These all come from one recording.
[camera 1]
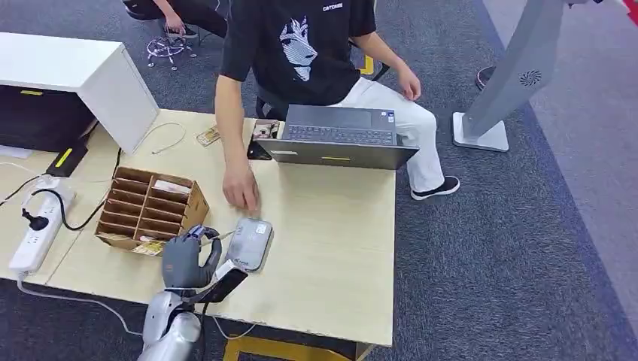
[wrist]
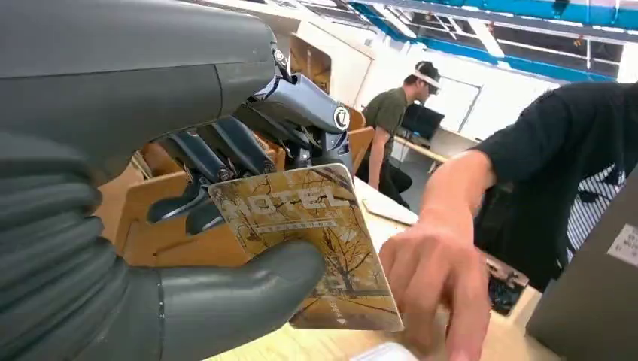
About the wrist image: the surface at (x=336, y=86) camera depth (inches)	24.4
